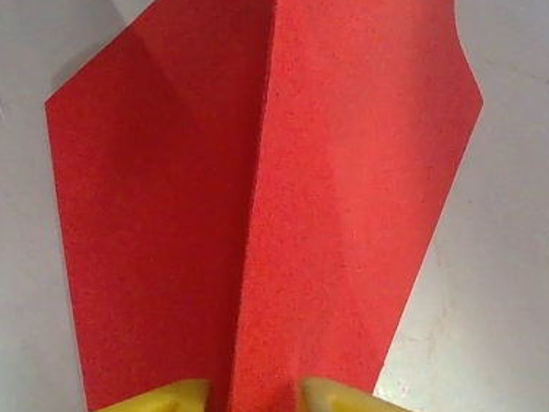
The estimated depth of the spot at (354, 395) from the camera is 8 centimeters.
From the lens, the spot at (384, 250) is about 15 centimeters away.
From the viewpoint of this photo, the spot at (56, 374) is 11 centimeters away.
